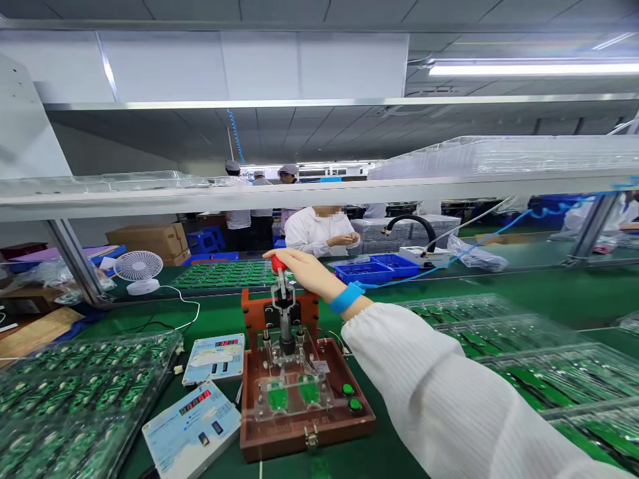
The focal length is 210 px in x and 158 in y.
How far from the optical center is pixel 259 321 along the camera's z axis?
1.055 feet

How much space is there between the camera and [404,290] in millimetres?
1193

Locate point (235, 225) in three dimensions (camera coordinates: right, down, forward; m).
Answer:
(-1.374, -0.304, 3.226)

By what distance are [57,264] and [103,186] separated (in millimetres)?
751

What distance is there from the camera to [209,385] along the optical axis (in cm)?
37.5

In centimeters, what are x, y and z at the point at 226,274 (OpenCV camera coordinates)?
(-44.1, 22.4, 93.5)

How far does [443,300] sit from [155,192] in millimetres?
783

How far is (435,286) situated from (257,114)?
3.963 metres

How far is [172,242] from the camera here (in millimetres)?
2025

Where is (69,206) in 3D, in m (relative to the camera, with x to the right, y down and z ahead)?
(-0.447, -0.080, 0.310)

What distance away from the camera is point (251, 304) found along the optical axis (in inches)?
12.28

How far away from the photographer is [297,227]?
116.5 centimetres

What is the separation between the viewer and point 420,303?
638 mm

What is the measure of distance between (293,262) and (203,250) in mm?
3027

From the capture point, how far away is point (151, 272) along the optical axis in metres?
0.783

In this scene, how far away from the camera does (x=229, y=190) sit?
1.102ft

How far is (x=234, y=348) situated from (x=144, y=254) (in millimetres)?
667
